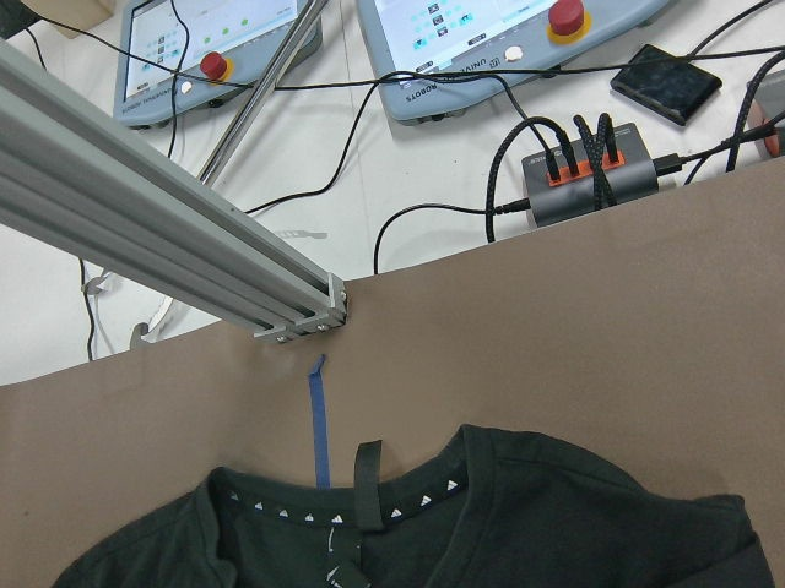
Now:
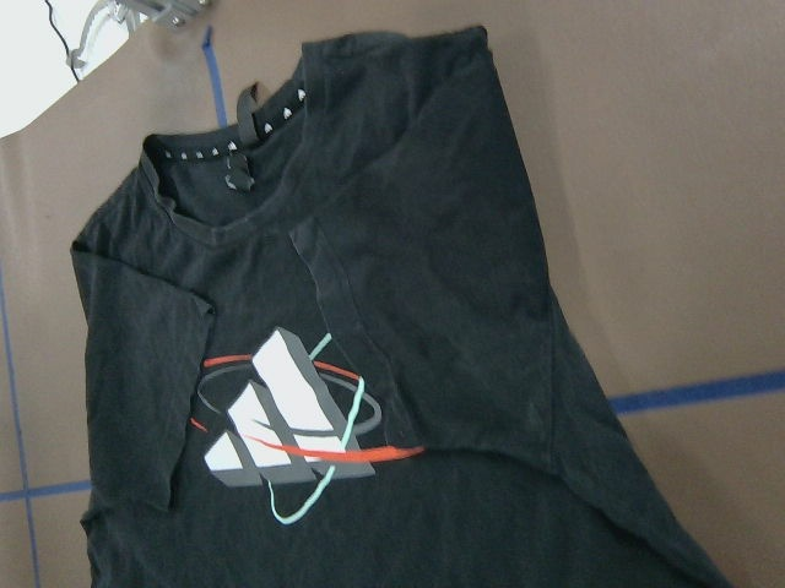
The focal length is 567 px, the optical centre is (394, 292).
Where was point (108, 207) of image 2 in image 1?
[127, 539]
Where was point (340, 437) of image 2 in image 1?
out of view
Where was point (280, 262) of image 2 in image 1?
out of view
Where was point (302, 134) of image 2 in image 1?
[450, 541]
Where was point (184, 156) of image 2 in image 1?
[260, 506]
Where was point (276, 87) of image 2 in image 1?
[411, 460]
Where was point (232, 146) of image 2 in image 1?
[337, 519]
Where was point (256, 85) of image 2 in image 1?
[380, 444]
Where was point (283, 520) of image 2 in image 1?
out of view
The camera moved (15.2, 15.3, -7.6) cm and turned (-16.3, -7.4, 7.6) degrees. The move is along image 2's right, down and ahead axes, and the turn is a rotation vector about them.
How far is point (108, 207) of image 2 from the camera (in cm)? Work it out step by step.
Match in image 1: (127, 539)
Lens distortion: small
Without the rotation = (127, 539) rotated by (16.3, 7.4, -7.6) degrees = (249, 381)
Disparity in y = 381 - 207 = 174 px
Pixels from centre = 381 - 292 = 89 px
Depth = (focal length * move down - pixels from centre * move ahead) / disparity = (567 * 15.3 - 89 * (-7.6)) / 174 = (8675.1 - (-676.4)) / 174 = 9351.5 / 174 = 53.7 cm
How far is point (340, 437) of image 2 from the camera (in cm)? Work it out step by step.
Match in image 1: out of view, so can't triangulate
Depth by eye: about 39.0 cm
